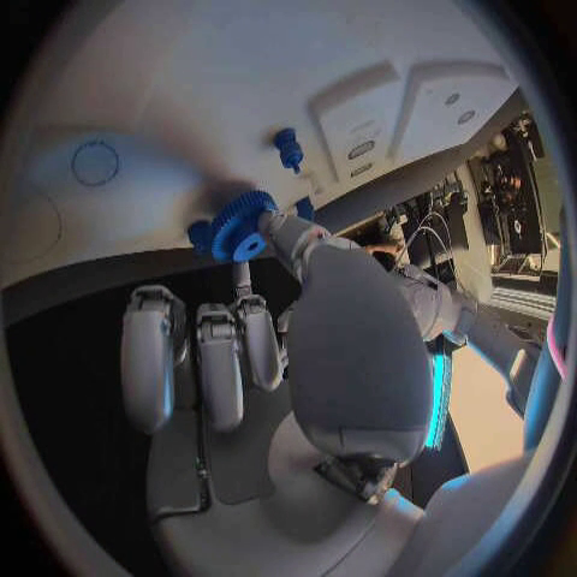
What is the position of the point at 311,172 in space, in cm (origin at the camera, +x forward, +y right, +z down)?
(13.5, 2.6, -8.5)

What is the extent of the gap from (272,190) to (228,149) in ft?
0.226

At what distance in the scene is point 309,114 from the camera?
0.072 m

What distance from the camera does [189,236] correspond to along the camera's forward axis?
127 mm

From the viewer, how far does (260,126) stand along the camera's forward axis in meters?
0.070

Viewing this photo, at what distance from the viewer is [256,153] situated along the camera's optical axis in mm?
88

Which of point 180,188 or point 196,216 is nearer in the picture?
point 180,188

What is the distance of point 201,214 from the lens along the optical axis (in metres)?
0.123

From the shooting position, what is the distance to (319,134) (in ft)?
0.294

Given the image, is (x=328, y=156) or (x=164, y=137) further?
(x=328, y=156)

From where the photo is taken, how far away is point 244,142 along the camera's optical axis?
2.99 inches

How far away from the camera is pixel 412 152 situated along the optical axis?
12.6cm

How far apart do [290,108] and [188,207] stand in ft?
0.290

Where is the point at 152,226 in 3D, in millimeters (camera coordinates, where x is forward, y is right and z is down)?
(97, -100, -37)

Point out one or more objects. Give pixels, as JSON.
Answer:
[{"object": "blue gear", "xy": [244, 225]}]

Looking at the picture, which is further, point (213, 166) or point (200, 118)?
point (213, 166)

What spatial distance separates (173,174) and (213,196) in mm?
40

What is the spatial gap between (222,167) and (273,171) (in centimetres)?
4.2
